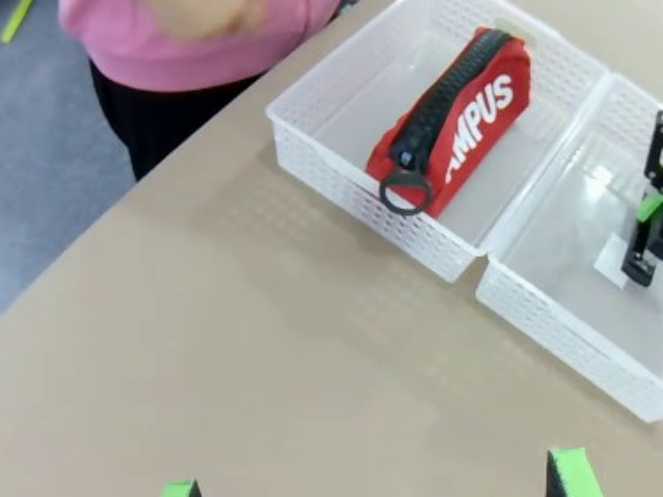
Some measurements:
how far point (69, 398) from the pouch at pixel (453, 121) Approx. 0.382m
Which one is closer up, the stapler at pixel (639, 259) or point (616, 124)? The stapler at pixel (639, 259)
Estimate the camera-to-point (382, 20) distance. Approx. 0.602m
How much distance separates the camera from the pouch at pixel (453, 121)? Approx. 0.522m
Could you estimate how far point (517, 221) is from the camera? Approx. 0.519m
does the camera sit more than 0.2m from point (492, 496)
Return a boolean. True
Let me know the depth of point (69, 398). Approx. 0.460m
